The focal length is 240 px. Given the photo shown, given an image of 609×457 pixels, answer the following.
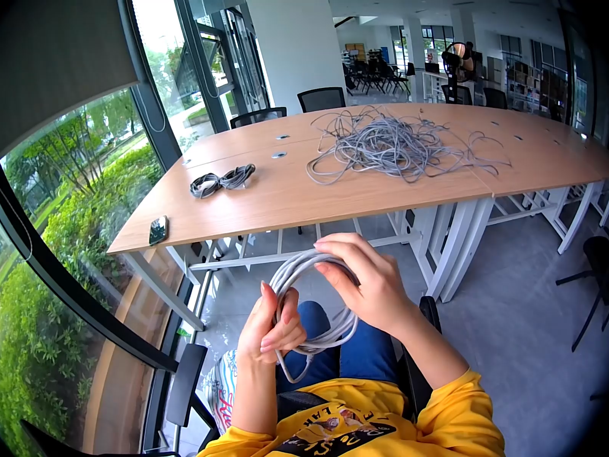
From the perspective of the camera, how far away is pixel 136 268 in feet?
2.802

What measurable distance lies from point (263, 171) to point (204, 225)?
34.2 cm

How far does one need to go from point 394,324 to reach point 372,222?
2.043 m

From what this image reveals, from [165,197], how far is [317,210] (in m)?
0.724

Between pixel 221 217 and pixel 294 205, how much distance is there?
0.230m

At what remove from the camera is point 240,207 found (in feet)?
2.349

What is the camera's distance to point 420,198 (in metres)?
0.626

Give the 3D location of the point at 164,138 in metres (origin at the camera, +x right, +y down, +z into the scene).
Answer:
(-0.883, -0.579, 1.219)

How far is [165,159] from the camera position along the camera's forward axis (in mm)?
1303

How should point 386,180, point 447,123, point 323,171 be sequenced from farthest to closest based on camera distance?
point 447,123
point 323,171
point 386,180

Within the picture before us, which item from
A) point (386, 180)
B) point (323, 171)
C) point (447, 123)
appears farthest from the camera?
point (447, 123)

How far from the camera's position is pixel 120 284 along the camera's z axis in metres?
1.204

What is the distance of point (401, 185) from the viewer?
2.174ft

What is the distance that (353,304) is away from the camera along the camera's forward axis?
0.224 metres

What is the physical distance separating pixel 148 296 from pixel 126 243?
2.428ft

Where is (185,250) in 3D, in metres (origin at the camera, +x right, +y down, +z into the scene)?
(-0.636, 0.116, 1.147)

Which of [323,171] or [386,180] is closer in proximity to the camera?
[386,180]

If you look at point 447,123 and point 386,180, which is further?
point 447,123

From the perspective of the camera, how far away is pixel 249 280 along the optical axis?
1.527 metres

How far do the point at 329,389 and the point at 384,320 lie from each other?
34.3cm

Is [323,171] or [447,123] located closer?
[323,171]

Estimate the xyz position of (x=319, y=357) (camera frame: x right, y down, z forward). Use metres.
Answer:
(0.043, 0.338, 0.549)

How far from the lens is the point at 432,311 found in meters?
0.478
